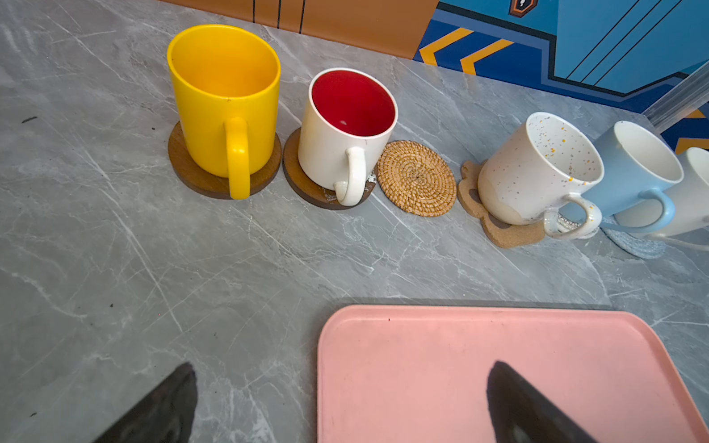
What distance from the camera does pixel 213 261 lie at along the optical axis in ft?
0.85

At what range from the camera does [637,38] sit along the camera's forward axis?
54.9cm

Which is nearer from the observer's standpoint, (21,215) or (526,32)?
(21,215)

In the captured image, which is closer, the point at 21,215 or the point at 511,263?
the point at 21,215

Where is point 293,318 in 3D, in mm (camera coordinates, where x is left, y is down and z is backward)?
(53, 76, -256)

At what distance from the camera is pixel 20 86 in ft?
0.92

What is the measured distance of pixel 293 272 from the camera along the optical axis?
0.28 m

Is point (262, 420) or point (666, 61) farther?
point (666, 61)

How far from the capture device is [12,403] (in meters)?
0.18

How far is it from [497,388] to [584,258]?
0.39m

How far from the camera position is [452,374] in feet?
0.89

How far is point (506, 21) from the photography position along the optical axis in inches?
19.67

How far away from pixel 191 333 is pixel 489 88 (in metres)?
0.56

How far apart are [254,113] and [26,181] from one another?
0.21m

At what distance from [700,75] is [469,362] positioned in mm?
780

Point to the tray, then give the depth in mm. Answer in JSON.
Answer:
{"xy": [413, 388], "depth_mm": 257}

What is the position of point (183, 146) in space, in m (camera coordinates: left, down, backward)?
(0.168, -0.069, -0.287)

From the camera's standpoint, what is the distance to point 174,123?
0.31 meters
